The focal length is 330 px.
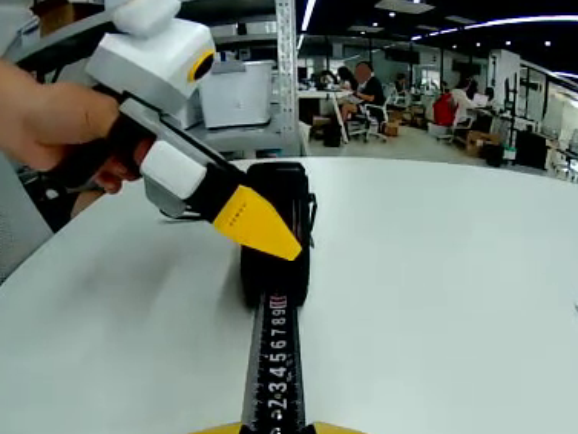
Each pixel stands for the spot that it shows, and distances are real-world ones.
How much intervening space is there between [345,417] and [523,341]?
140 mm

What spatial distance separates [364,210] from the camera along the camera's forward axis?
0.36 m

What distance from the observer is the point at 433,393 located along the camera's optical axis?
0.14 meters

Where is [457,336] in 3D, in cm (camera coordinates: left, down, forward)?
(-11.1, 7.3, 18.0)

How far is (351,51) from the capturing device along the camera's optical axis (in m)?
5.60

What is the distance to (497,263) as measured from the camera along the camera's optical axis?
25.9 centimetres

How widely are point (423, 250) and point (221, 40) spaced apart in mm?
2142

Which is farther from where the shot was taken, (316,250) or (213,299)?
(316,250)

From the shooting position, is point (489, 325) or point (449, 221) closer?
point (489, 325)

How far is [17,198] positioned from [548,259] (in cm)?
64.2

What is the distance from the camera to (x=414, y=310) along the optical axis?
20.6 cm

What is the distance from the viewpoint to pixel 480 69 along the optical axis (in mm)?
5104

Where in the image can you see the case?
[276,276]

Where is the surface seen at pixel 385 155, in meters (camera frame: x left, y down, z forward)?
(-1.129, -0.748, 3.682)

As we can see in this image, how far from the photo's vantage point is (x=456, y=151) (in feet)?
13.58

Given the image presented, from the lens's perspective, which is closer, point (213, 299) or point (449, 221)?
point (213, 299)

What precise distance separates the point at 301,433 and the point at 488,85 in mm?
6750

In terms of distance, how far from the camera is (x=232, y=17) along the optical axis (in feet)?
4.29
